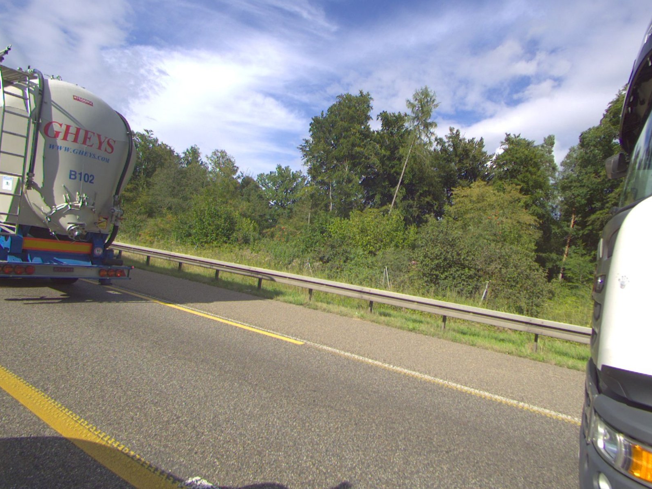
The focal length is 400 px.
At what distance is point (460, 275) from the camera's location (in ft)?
52.5

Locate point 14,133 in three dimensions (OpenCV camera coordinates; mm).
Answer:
(-4690, -1602, 6446)

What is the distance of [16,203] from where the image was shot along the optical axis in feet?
22.3

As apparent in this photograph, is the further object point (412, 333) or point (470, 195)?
point (470, 195)

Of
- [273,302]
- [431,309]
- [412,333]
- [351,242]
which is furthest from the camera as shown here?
[351,242]

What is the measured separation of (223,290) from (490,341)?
7.44 m

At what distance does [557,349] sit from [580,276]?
44.7 m

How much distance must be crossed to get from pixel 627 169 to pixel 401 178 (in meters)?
54.5

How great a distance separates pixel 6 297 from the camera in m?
7.30

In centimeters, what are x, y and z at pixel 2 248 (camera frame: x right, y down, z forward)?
(-514, 7, 676)

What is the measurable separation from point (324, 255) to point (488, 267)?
877cm

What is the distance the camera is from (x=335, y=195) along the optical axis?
6307 cm

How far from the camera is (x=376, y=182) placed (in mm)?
60219

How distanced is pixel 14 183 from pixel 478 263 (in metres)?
14.3

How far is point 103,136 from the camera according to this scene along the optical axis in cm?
748

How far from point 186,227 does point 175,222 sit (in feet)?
19.8

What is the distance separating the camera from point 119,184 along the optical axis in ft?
25.9

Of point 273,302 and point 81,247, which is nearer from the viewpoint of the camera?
point 81,247

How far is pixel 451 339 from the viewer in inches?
333

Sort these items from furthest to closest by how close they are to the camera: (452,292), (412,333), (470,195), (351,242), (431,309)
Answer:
(470,195)
(351,242)
(452,292)
(431,309)
(412,333)

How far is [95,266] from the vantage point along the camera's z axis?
7739mm

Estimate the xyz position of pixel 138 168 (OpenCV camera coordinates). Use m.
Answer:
(-3.82, -1.49, 8.54)

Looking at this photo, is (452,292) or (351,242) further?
(351,242)
